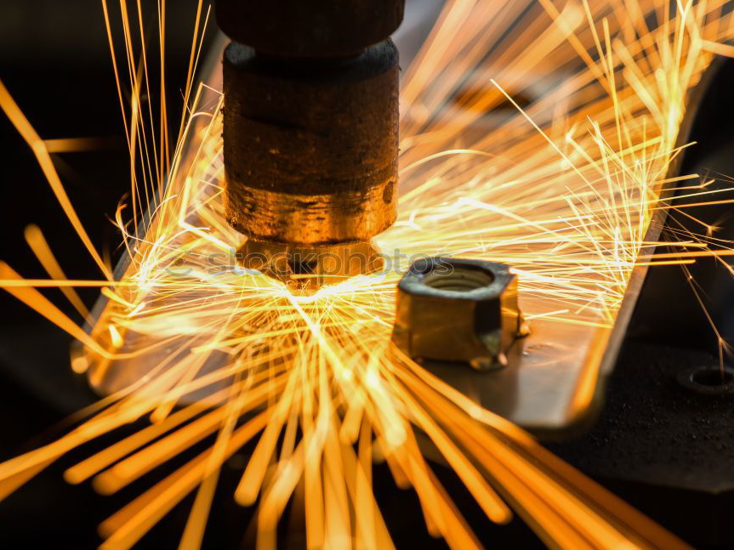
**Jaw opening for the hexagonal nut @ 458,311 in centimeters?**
Approximately 1.5 centimeters

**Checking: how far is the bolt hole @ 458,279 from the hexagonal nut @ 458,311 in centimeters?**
Approximately 0.8 centimeters

